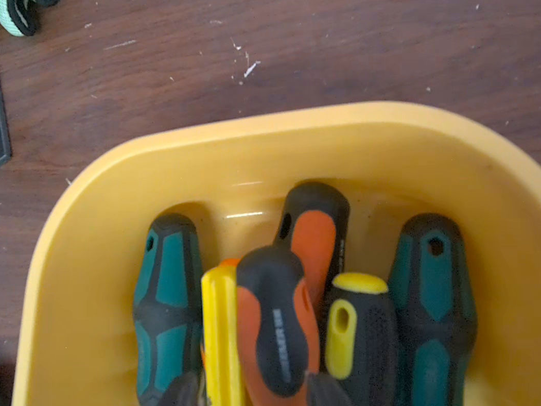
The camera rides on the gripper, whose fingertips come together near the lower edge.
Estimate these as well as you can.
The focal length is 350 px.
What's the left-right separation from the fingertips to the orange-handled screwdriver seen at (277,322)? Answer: Something like 12 mm to the right.
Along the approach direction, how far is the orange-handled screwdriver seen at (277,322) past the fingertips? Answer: It's 16 mm.
